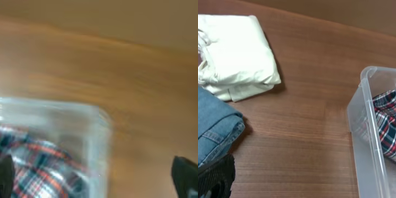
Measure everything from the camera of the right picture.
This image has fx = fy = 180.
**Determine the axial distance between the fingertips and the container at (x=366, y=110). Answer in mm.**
about 189 mm

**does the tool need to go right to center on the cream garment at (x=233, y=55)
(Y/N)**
N

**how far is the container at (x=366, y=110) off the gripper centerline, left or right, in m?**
right 0.074 m

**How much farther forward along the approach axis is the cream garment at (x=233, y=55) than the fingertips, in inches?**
about 11.4 in

